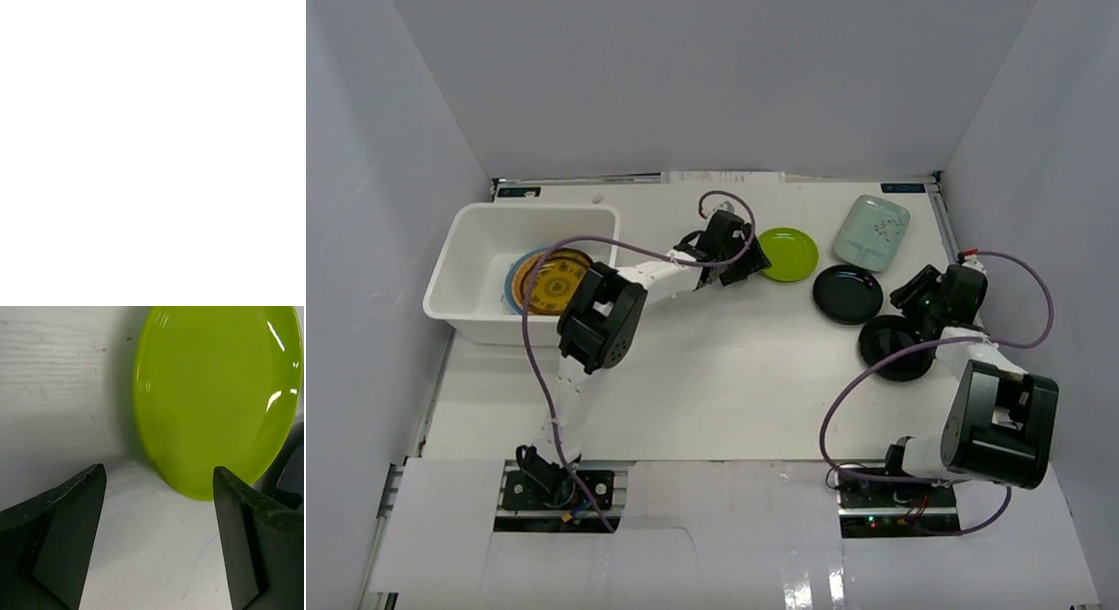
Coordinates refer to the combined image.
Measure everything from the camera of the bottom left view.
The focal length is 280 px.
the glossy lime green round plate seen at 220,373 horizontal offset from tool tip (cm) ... 3.9 to the right
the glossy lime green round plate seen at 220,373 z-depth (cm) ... 18.4
